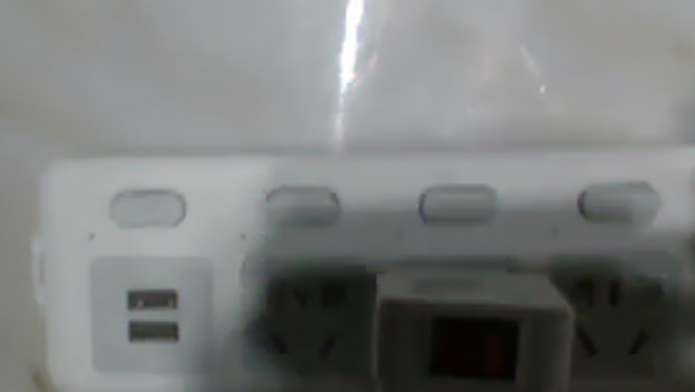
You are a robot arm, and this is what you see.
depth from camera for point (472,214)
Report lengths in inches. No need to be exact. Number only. 12
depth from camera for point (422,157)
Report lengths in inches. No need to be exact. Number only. 12
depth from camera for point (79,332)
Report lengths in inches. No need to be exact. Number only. 12
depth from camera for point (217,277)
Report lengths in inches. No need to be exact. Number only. 12
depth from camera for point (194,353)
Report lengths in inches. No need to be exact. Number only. 12
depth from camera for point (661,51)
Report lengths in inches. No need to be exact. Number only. 13
